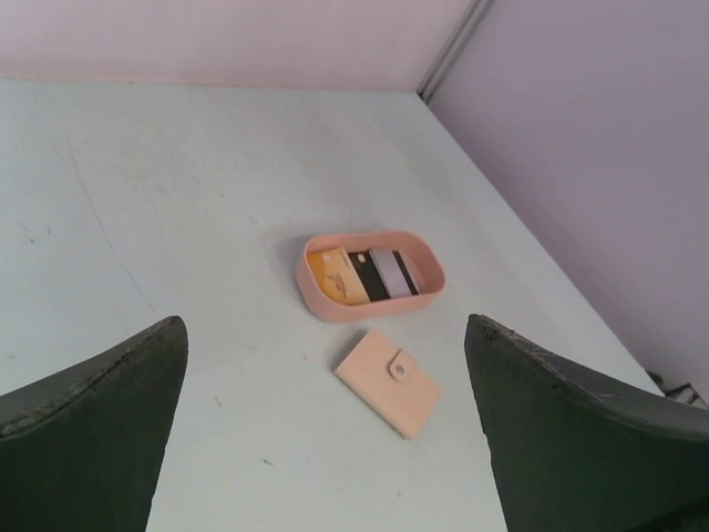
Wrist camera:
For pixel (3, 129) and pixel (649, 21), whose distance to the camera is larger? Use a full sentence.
Between pixel (3, 129) and pixel (649, 21), the object deeper in the scene is pixel (649, 21).
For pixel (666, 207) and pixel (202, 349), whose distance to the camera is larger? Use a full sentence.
Between pixel (666, 207) and pixel (202, 349), the object deeper in the scene is pixel (666, 207).
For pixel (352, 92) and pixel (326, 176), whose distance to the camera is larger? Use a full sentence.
Between pixel (352, 92) and pixel (326, 176), the object deeper in the scene is pixel (352, 92).
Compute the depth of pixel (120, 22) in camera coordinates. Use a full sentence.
By my estimate, pixel (120, 22) is 0.584 m from the camera.
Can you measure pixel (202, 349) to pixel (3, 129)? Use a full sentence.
The vector from pixel (202, 349) to pixel (3, 129) has a length of 0.339 m.
